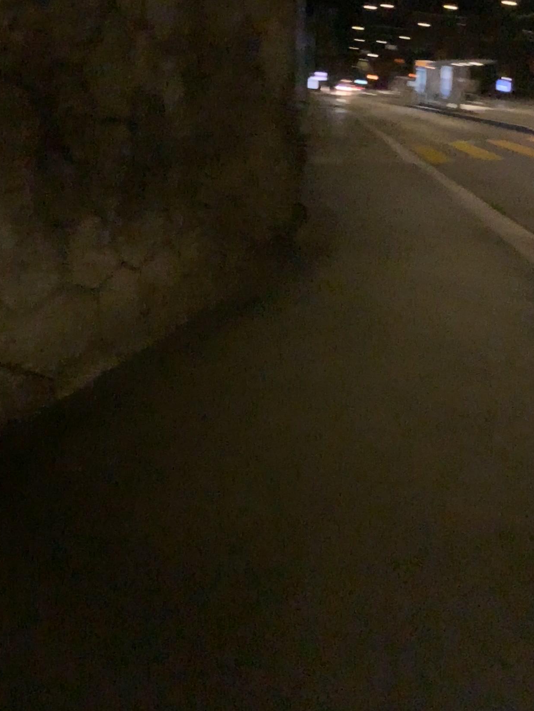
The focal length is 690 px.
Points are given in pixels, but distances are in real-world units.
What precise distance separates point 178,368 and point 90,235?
2.71ft

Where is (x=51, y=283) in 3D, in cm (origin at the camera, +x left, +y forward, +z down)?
(95, 300, -31)

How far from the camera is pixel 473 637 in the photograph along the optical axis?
1.94m

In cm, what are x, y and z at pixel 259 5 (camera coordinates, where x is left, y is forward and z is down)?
(5, 444, -231)

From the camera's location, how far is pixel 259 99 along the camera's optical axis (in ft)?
15.0

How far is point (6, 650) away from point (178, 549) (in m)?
0.59

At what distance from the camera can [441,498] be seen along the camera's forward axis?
2567mm

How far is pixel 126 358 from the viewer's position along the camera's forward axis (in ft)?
12.0

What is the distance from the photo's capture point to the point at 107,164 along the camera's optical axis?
320 centimetres

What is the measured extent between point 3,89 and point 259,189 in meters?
2.46

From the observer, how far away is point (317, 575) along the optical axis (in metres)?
2.15

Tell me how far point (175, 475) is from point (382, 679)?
113 centimetres

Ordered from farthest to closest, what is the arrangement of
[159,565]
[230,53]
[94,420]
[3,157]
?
[230,53], [94,420], [3,157], [159,565]

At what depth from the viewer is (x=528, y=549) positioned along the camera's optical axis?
2316 millimetres

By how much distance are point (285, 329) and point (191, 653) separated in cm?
255

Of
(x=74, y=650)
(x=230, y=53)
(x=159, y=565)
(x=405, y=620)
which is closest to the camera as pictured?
(x=74, y=650)

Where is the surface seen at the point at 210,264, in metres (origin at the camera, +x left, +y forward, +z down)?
(0.37, 4.48, -0.60)

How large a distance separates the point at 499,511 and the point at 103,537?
1397mm

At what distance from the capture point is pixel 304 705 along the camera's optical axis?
1.70 m

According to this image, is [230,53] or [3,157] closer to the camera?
[3,157]

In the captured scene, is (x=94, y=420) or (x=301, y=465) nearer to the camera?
(x=301, y=465)

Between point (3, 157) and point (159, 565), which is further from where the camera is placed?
point (3, 157)

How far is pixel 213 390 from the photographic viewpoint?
3358mm
